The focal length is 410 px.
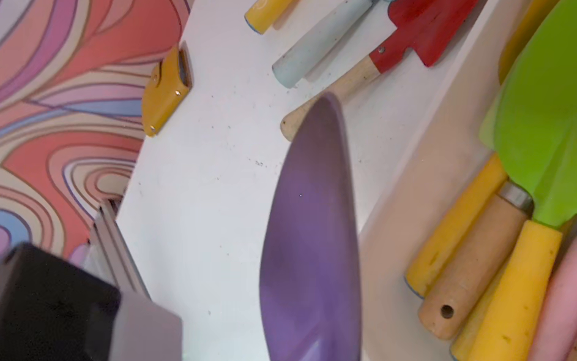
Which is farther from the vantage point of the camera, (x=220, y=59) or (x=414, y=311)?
(x=220, y=59)

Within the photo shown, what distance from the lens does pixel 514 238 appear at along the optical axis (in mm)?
203

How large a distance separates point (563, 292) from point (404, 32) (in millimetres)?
199

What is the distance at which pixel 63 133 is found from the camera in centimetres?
64.6

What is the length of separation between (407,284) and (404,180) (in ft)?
0.224

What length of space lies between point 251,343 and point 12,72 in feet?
1.513

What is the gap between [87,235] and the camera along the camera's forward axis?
2.415 ft

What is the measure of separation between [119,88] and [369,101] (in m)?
0.460

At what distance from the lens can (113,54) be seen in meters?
0.627

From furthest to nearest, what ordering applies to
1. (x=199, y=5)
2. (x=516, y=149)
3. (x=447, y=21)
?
(x=199, y=5) > (x=447, y=21) > (x=516, y=149)

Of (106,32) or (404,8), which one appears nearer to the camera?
(404,8)

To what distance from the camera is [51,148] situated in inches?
25.51

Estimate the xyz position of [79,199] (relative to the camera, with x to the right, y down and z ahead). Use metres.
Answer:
(-0.325, 0.025, 0.701)

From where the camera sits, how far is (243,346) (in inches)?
15.98

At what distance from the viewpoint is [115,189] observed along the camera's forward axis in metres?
0.724

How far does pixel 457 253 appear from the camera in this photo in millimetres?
223

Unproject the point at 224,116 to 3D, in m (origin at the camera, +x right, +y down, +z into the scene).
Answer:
(-0.071, -0.070, 0.486)

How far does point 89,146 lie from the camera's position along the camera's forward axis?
67.2cm

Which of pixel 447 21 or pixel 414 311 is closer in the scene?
pixel 414 311

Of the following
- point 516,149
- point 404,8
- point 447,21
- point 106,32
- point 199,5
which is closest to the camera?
point 516,149

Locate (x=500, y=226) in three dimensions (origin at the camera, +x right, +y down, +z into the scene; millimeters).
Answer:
(112, 22, 206)

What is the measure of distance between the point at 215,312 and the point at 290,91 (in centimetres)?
22.7

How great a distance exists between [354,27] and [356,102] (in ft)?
0.214
